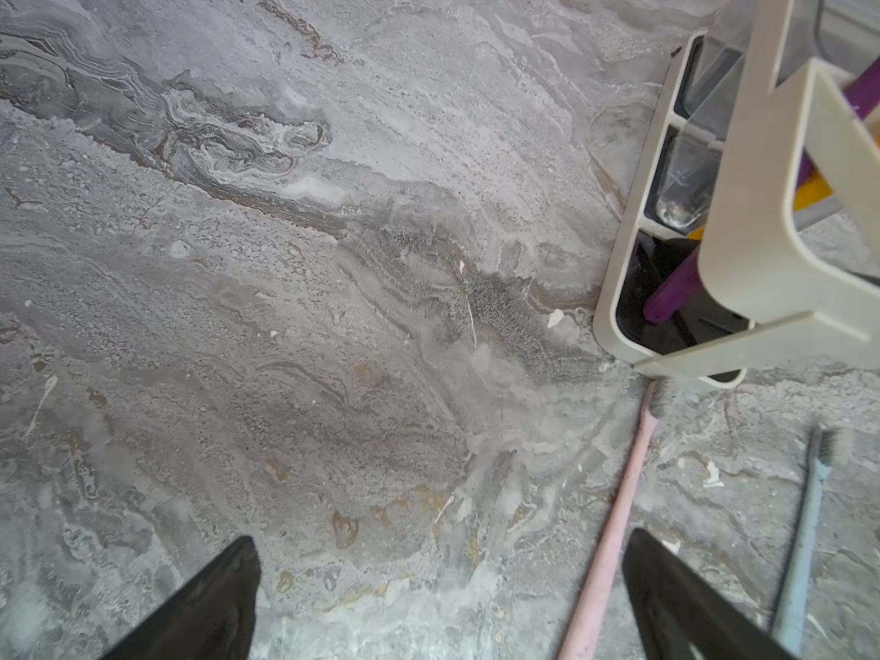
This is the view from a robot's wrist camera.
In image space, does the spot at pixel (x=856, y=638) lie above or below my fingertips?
Below.

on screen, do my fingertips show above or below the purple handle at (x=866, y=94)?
Below.

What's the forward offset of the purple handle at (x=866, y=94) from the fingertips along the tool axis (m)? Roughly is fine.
0.08 meters.

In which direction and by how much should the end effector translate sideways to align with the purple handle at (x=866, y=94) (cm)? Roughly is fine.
14 centimeters to the right.

